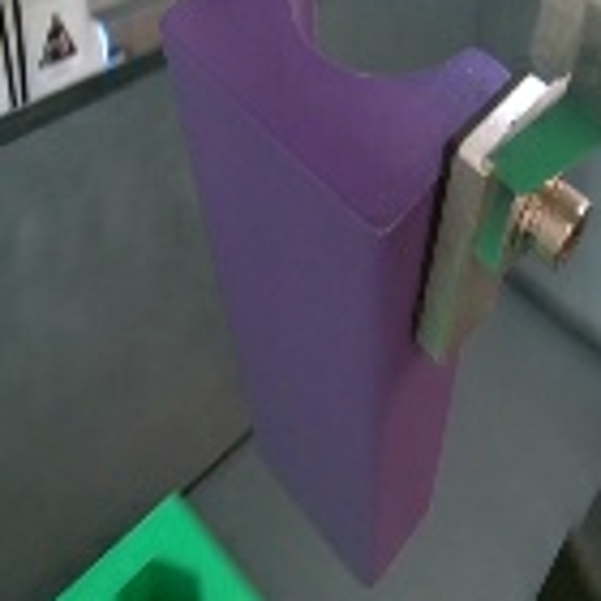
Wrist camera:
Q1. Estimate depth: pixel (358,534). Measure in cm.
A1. ~20.1 cm

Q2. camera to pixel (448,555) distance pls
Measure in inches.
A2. ~18.4 in

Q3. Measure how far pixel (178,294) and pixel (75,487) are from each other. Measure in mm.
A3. ~121 mm

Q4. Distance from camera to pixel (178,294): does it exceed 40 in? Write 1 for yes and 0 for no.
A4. 0

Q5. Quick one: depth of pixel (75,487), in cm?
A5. ~42.4 cm

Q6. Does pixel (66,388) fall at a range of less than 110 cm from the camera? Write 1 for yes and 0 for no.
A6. 1

